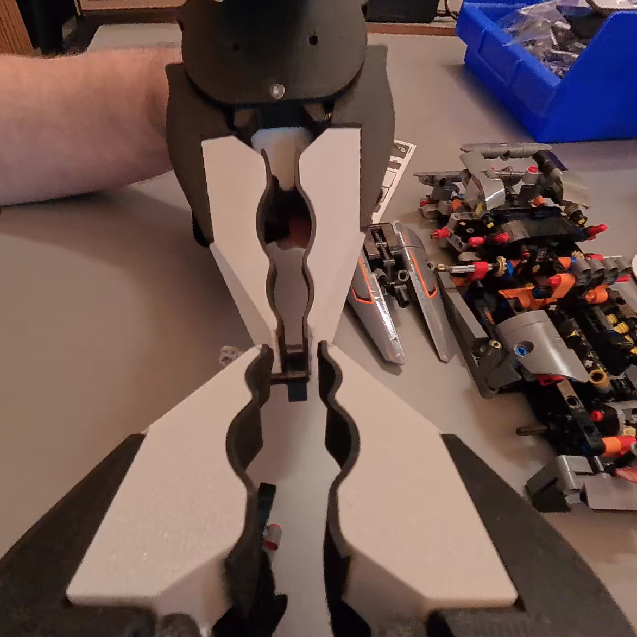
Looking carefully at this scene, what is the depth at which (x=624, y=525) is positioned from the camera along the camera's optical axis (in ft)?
0.686

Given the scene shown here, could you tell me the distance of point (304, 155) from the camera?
0.190 m

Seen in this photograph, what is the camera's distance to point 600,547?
0.200m

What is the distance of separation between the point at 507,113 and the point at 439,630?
1.785 ft

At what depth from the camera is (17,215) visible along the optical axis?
0.327 metres

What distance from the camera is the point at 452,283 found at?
30.3 cm

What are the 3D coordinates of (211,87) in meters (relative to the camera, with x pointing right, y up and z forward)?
(-0.043, 0.087, 0.188)

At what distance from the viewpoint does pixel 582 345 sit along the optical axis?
0.786 ft

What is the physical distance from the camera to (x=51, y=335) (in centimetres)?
25.4

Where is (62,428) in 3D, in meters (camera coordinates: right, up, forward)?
(-0.135, -0.059, 0.213)

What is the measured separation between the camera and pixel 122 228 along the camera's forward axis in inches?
12.92

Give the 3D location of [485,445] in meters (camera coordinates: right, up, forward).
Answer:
(0.089, -0.071, 0.233)

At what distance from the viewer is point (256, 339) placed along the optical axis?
186 mm

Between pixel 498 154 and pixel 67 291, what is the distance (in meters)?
0.307

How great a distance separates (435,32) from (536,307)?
510 millimetres

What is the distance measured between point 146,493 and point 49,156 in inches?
12.21
